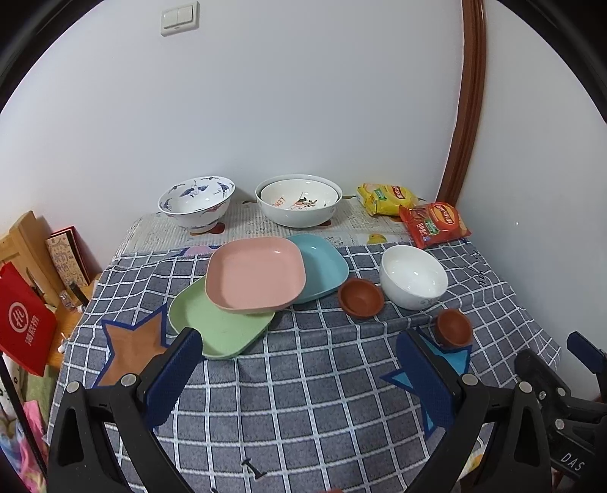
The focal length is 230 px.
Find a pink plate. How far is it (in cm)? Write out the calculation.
Location: (251, 274)
Endpoints: (206, 278), (304, 272)
Apparent size = √((304 - 206)² + (278 - 272)²) = 98 px
Real size ≈ 14.5 cm
Depth = focal length · real size / apparent size = 230 · 14.5 / 98 = 34.0 cm
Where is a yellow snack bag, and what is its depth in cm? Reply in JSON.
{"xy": [378, 199], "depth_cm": 53.9}
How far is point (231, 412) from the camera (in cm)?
22.8
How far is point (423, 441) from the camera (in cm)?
19.8
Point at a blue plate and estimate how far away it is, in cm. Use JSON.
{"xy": [327, 269], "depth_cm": 41.3}
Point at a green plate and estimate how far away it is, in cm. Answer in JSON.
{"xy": [226, 332], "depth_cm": 31.3}
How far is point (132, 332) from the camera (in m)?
0.274
